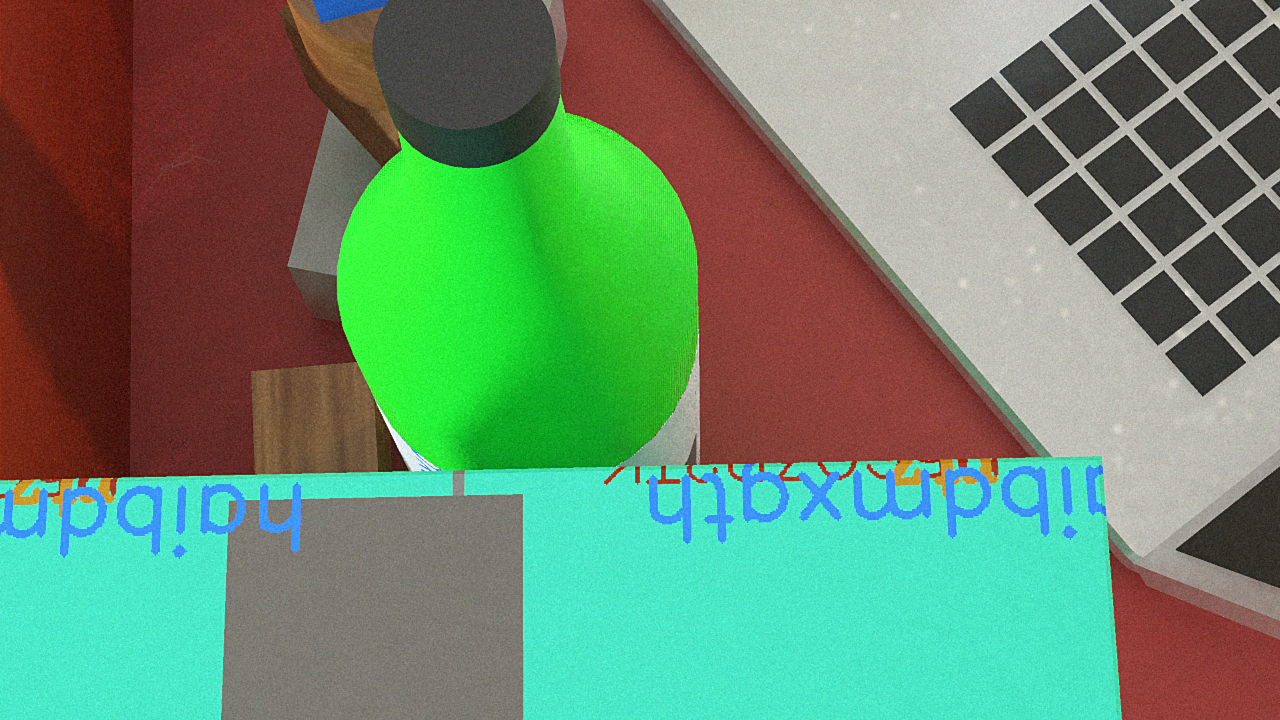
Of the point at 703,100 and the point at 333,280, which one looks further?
the point at 703,100

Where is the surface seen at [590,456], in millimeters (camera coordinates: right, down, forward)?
(-11, 21, 505)

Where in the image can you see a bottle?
[515,260]

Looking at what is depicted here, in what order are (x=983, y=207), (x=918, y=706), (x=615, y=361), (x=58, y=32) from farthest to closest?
(x=983, y=207)
(x=58, y=32)
(x=615, y=361)
(x=918, y=706)

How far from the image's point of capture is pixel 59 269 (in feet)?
2.02

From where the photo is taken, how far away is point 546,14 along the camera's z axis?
0.39 metres

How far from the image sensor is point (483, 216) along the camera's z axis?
42.2 centimetres

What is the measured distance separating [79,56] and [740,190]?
0.633 ft

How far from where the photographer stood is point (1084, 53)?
697 mm

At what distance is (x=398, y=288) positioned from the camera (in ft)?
1.53

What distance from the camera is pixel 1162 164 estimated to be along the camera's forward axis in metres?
0.69

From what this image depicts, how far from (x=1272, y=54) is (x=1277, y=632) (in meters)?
0.19

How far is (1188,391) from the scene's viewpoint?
2.188 ft

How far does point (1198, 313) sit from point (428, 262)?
0.974ft

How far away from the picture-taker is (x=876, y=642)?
35.1 centimetres

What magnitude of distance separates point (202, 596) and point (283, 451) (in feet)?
0.96

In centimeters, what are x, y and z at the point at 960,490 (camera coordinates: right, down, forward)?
(4.8, 2.0, 35.8)

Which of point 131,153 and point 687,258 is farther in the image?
point 131,153
